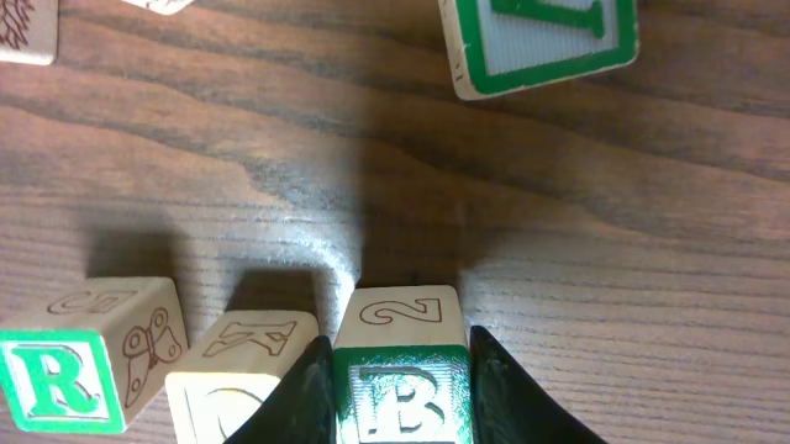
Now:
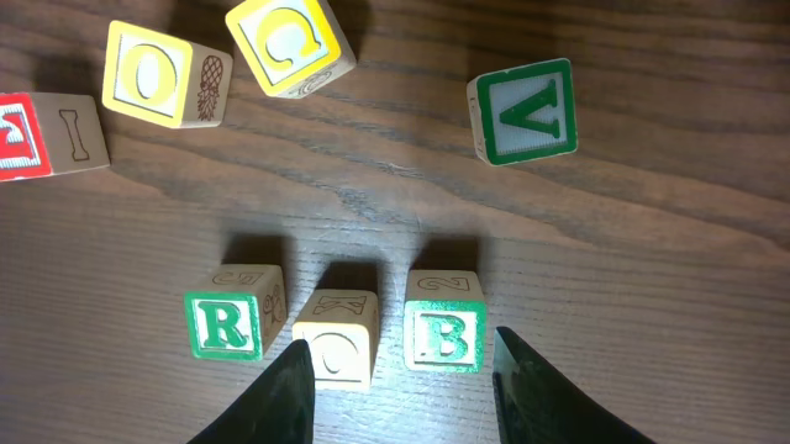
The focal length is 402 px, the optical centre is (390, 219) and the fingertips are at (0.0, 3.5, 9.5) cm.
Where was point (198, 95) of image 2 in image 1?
out of view
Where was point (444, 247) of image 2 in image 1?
[412, 244]
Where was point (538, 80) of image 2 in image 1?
out of view
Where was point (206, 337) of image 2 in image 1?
[33, 399]
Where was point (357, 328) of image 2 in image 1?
[267, 381]
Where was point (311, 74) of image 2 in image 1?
out of view
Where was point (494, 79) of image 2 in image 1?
out of view
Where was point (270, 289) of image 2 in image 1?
[145, 316]
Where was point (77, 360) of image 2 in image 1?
out of view
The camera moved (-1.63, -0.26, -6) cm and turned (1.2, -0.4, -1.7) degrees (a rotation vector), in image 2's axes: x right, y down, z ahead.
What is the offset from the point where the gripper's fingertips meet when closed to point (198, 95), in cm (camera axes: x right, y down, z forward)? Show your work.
In image 1: out of view, so can't triangulate
Estimated depth ≈ 14.3 cm
Right of the camera = (x − centre x) × depth / focal length = (198 − 390) × 14.3 / 402 = -6.8 cm
Down from the camera = (y − centre y) × depth / focal length = (95 − 219) × 14.3 / 402 = -4.4 cm
Offset = (right, down, depth) − fingertips = (-6.8, -4.4, 14.3) − (0.0, 3.5, 9.5) = (-6.8, -7.9, 4.8) cm
Between the fingers? no
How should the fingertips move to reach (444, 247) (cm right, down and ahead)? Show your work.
In image 1: (412, 244)
Lens distortion: small
With the camera's turn undone = (412, 244) rotated by (-1.2, 0.4, 1.7) degrees = (414, 253)
Shift in x = 414 − 444 = -30 px
Pixels from centre = 414 − 390 = 24 px
Depth = (focal length × move right − pixels from centre × move ahead) / shift = (402 × (-1.63) − 24 × (-6)) / (-30) = (-655.26 − (-144)) / (-30) = -511.26 / (-30) = 17.0 cm
Right of the camera = (x − centre x) × depth / focal length = (444 − 390) × 17.0 / 402 = 2.3 cm
Down from the camera = (y − centre y) × depth / focal length = (247 − 219) × 17.0 / 402 = 1.2 cm
Offset = (right, down, depth) − fingertips = (2.3, 1.2, 17.0) − (0.0, 3.5, 9.5) = (2.3, -2.3, 7.5) cm
Between the fingers? no
